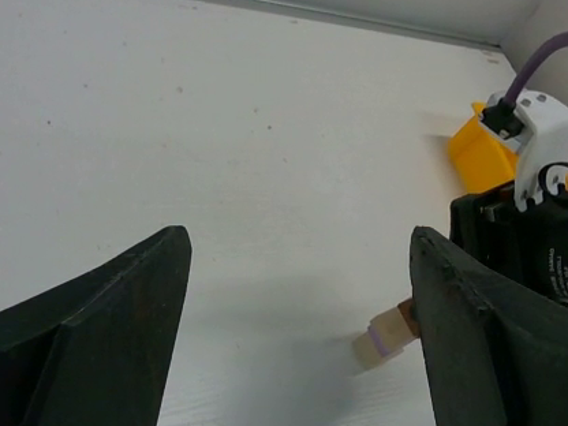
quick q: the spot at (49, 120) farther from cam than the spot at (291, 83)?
No.
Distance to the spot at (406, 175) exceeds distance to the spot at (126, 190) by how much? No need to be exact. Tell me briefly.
Looks like 142mm.
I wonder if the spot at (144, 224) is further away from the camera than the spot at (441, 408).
Yes.
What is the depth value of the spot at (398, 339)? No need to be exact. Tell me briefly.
Maybe 427mm.
